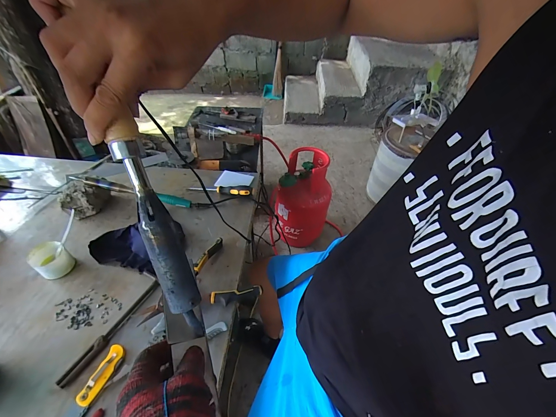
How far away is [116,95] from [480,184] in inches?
11.95

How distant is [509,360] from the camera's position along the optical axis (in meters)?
0.20

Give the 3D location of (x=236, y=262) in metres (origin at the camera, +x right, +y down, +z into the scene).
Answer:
(-0.098, 0.126, 0.620)

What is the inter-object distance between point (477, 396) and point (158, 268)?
29.5 cm

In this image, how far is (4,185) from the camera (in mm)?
770

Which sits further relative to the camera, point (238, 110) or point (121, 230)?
point (238, 110)

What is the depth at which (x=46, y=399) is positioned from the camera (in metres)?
0.43

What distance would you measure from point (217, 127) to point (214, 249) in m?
0.96

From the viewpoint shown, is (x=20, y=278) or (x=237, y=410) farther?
(x=237, y=410)

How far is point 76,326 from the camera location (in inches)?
20.01

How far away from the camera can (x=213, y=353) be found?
48.3 cm

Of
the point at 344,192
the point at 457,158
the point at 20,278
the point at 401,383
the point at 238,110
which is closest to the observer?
the point at 457,158

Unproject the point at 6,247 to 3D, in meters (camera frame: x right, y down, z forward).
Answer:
(-0.649, 0.093, 0.632)

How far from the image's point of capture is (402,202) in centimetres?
31.8

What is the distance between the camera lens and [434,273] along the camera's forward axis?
0.875ft

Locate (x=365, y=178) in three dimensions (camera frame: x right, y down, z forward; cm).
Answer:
(70.7, -24.6, 213.1)

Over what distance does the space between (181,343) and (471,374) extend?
0.907ft

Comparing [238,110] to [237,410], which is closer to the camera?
[237,410]

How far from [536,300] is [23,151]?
6.973ft

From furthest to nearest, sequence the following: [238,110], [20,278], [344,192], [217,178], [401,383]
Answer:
[344,192], [238,110], [217,178], [20,278], [401,383]

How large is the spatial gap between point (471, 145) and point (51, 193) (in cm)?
98.1

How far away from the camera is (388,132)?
67.70 inches

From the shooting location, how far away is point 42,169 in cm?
84.2
